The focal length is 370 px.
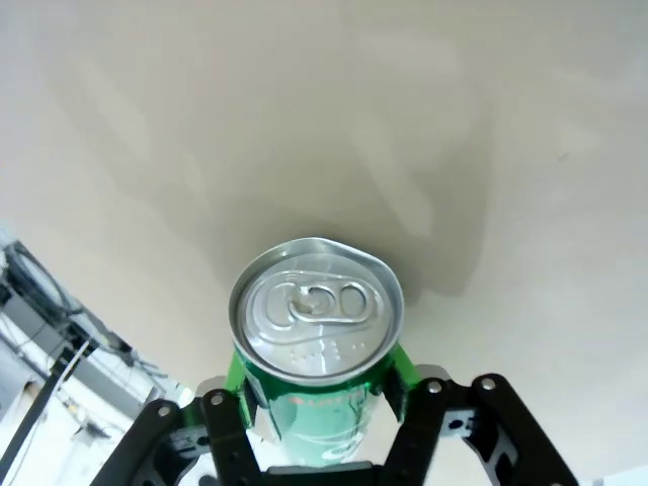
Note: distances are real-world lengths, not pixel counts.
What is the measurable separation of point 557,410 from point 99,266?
11.54 inches

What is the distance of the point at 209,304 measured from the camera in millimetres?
185

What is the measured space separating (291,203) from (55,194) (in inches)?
5.68

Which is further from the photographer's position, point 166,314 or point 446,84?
point 166,314

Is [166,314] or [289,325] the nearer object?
[289,325]

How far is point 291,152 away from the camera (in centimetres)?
11.1

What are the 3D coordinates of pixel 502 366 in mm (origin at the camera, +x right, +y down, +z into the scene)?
(86, 56, 156)

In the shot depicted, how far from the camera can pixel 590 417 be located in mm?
172

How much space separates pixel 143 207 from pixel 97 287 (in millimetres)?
111

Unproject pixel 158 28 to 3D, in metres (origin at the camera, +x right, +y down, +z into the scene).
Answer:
(-0.051, -0.069, 0.091)

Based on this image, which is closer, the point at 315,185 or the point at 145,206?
the point at 315,185

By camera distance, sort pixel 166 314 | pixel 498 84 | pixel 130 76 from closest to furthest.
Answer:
pixel 498 84
pixel 130 76
pixel 166 314

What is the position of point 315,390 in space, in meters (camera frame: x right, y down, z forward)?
(-0.003, 0.041, 0.102)

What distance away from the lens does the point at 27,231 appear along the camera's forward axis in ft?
0.668

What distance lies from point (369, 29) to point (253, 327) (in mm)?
88

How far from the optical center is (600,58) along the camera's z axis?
6.4 centimetres

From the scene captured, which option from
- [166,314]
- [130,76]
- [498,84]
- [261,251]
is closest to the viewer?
[498,84]

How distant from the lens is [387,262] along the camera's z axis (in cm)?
13.2

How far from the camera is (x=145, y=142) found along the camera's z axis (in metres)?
0.123

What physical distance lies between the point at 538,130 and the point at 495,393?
3.01 inches

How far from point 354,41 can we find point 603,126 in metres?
0.072

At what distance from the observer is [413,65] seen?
0.083 meters

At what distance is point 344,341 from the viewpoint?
4.08 inches
